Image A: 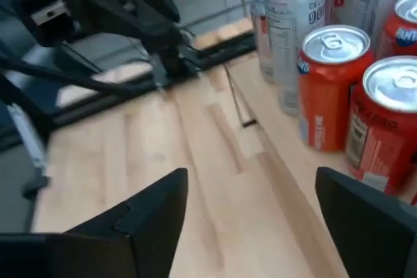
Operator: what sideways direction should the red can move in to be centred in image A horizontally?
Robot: left
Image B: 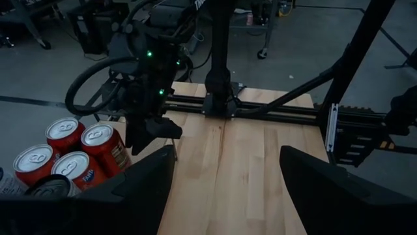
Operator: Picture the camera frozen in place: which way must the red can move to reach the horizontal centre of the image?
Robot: right
